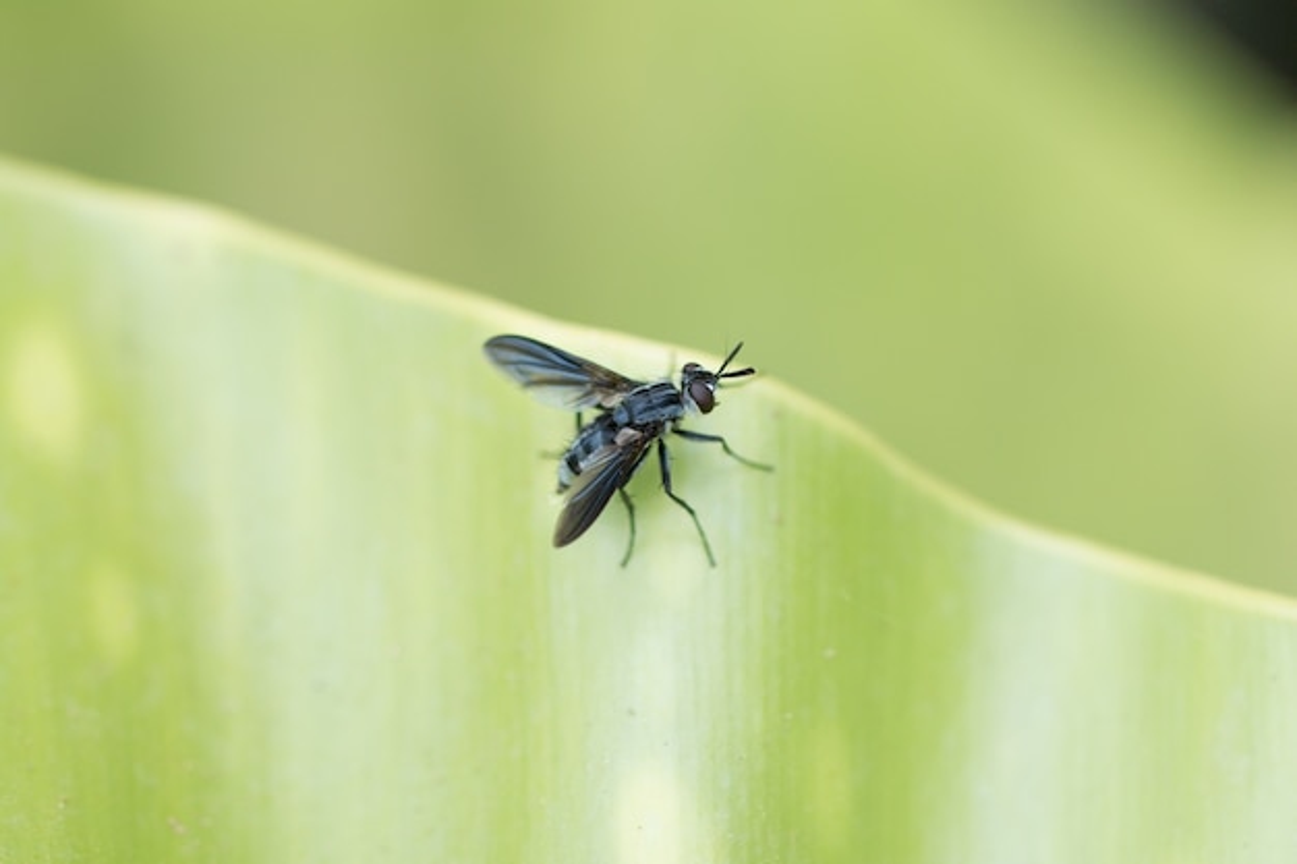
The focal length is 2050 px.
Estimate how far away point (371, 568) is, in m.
0.070
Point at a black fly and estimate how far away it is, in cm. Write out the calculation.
Pixel: (612, 425)
Edges: (483, 347), (771, 469)
Apparent span = √((771 - 483)² + (469 - 347)²) = 313 px
Real span ≈ 1.3 cm
Depth = focal length · real span / apparent span = 2050 · 1.3 / 313 = 8.5 cm
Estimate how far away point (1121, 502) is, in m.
0.104
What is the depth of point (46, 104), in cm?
10.4
